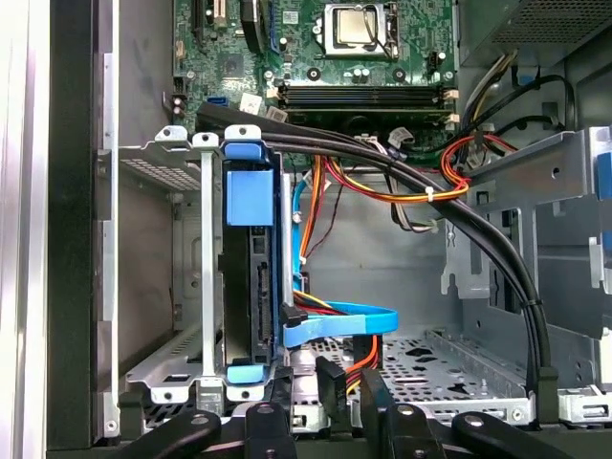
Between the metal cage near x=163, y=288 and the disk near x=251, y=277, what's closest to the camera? the disk
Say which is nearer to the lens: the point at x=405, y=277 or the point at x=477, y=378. the point at x=477, y=378
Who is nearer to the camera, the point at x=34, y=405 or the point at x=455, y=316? the point at x=34, y=405
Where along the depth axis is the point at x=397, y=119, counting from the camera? approximately 12.0 inches
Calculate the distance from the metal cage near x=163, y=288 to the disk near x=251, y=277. approximately 5.6 inches
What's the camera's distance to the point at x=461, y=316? approximately 13.2 inches
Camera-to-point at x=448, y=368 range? approximately 9.6 inches
